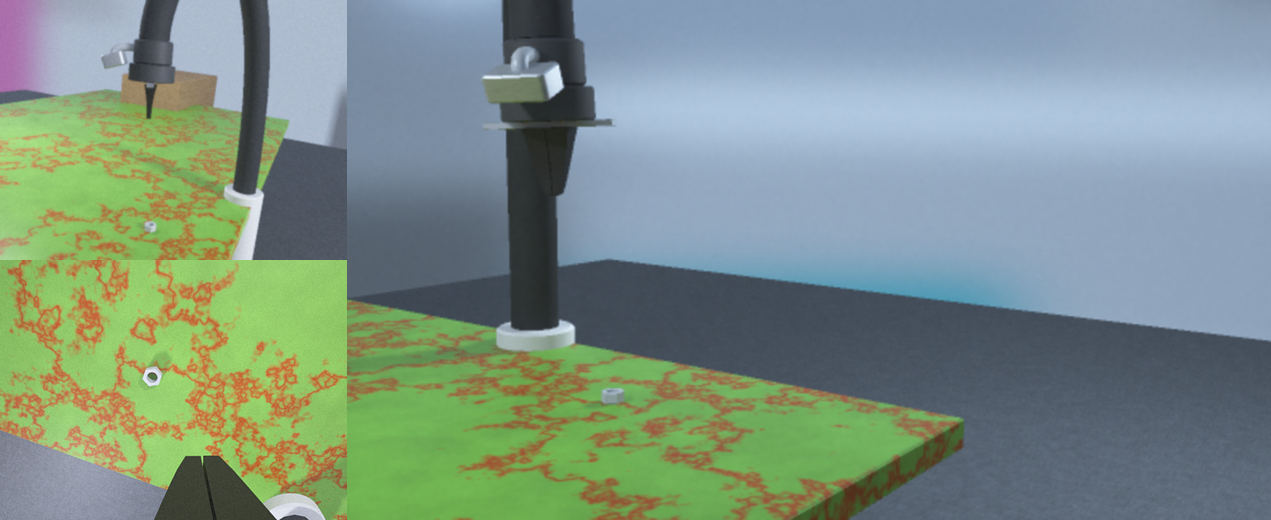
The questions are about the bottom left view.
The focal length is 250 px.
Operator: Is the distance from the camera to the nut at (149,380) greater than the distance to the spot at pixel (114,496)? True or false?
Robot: false
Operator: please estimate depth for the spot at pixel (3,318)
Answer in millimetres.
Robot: around 282mm
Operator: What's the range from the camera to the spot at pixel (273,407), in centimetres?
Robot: around 30.4cm
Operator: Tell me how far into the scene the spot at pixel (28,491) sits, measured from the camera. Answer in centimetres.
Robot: around 135.2cm
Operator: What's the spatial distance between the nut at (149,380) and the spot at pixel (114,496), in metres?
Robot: around 1.223m
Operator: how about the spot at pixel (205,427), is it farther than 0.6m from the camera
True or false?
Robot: false
